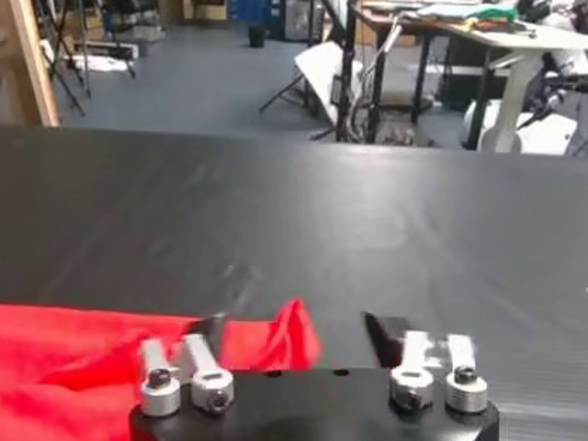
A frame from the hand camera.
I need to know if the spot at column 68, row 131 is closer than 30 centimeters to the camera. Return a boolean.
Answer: false
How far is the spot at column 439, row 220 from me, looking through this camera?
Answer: 39.2 centimeters
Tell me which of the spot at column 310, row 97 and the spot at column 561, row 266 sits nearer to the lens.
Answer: the spot at column 561, row 266
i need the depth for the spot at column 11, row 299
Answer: 28.2 centimeters
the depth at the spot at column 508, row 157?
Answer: 51.9 centimeters
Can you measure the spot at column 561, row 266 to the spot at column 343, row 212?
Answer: 16.7 centimeters
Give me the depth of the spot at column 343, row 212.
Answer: 39.6 centimeters
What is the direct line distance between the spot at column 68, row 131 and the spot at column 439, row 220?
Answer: 42.4 centimeters
